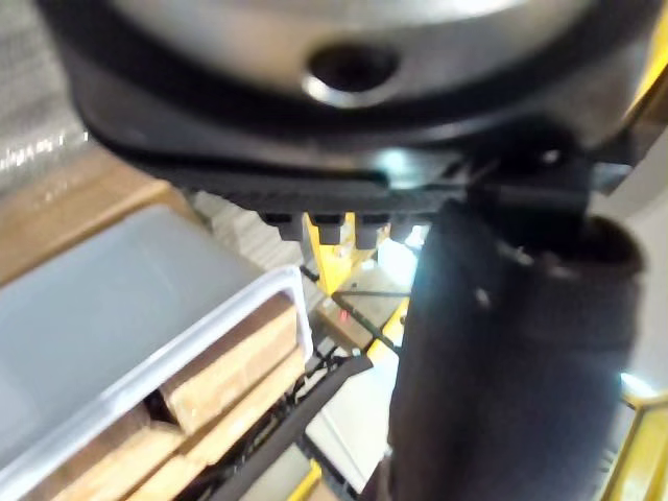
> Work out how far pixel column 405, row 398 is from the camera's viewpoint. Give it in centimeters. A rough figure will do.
7 centimeters.
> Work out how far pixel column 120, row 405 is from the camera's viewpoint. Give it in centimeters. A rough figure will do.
37 centimeters.
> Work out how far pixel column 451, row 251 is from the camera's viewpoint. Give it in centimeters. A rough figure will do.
5 centimeters.
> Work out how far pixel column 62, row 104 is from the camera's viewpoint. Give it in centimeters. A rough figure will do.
57 centimeters.
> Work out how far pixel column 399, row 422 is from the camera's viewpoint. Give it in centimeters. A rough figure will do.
7 centimeters.
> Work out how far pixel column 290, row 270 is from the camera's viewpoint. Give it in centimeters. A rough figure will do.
48 centimeters.
